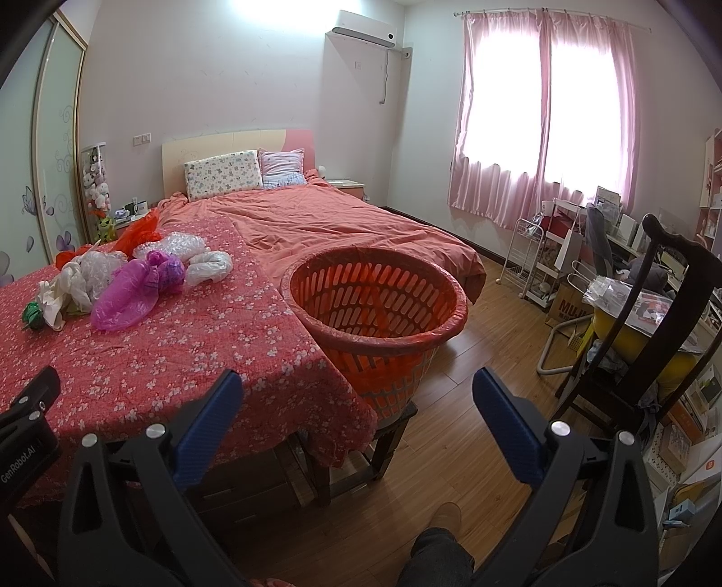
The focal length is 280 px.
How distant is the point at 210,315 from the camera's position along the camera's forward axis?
30.6 centimetres

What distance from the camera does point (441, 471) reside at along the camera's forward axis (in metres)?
0.83

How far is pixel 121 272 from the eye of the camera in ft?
0.92

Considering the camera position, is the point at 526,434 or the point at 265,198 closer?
the point at 526,434

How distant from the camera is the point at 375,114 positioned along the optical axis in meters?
2.81

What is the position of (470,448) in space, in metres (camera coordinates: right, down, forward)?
(0.430, 0.596, 0.900)

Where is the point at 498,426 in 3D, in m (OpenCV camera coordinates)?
(0.050, 0.047, 0.083)

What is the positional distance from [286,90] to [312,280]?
8.781ft

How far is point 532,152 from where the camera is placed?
179.5cm

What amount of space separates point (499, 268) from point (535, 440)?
2598mm

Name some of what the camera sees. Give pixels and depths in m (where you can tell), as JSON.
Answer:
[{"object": "bed", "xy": [325, 221], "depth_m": 1.527}, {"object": "wire rack", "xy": [528, 258]}, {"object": "dark wooden chair", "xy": [650, 343]}, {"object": "orange slatted basket", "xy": [377, 307], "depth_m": 0.583}]

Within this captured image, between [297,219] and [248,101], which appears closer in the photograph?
[297,219]

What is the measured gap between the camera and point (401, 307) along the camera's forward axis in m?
0.56

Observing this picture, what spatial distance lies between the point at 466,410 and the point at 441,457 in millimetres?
264

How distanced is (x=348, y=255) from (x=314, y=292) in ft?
0.32

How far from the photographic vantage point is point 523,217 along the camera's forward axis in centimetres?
202.0

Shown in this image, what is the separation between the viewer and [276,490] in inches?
19.61

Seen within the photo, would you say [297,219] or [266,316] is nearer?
[266,316]
